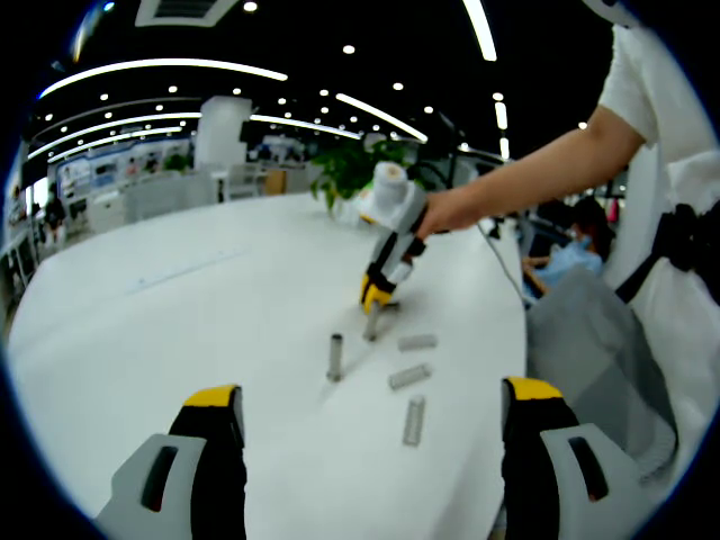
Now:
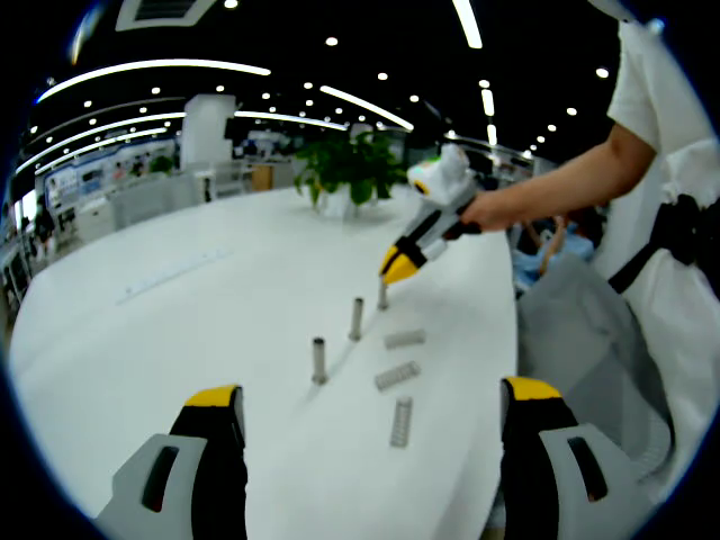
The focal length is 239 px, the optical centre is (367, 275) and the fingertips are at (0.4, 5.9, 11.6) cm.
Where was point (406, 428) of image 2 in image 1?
[418, 427]
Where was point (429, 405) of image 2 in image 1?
[440, 406]
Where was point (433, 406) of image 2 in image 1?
[444, 407]
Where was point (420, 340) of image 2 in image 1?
[432, 344]
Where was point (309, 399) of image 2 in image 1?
[323, 397]
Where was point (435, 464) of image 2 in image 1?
[445, 463]
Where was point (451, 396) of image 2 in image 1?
[462, 398]
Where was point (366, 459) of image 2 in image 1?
[377, 456]
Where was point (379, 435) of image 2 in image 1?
[390, 434]
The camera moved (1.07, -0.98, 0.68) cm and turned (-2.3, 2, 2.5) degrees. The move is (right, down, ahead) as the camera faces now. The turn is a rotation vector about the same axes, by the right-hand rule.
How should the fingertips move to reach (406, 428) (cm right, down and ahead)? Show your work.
Match in image 1: (418, 427)
Lens distortion: noticeable, but triangulation still works here
With the camera's turn undone = (418, 427) rotated by (2.3, -2, -2.5) degrees = (414, 411)
Shift in y = 411 - 428 = -17 px
Pixels from centre = 411 - 275 = 136 px
Depth = (focal length * move down - pixels from centre * move ahead) / shift = (239 * (-0.98) - 136 * 0.68) / (-17) = (-234.22 - 92.48) / (-17) = -326.7 / (-17) = 19.2 cm
Right of the camera ~ 3.7 cm
Down from the camera ~ 14.6 cm
From the fingertips = (right, down, depth) - fingertips = (3.7, 14.6, 19.2) - (0.4, 5.9, 11.6) = (3.3, 8.7, 7.6) cm
Between the fingers? no
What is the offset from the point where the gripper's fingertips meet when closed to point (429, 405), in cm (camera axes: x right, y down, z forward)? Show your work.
Match in image 1: (440, 406)
Lens distortion: noticeable, but triangulation still works here
With the camera's turn undone = (440, 406) rotated by (2.3, -2, -2.5) degrees = (435, 390)
Shift in y = 390 - 405 = -15 px
Pixels from centre = 390 - 275 = 115 px
Depth = (focal length * move down - pixels from centre * move ahead) / shift = (239 * (-0.98) - 115 * 0.68) / (-15) = (-234.22 - 78.2) / (-15) = -312.42 / (-15) = 20.8 cm
Right of the camera ~ 6.2 cm
Down from the camera ~ 13.0 cm
From the fingertips = (right, down, depth) - fingertips = (6.2, 13.0, 20.8) - (0.4, 5.9, 11.6) = (5.8, 7.1, 9.2) cm
Between the fingers? no
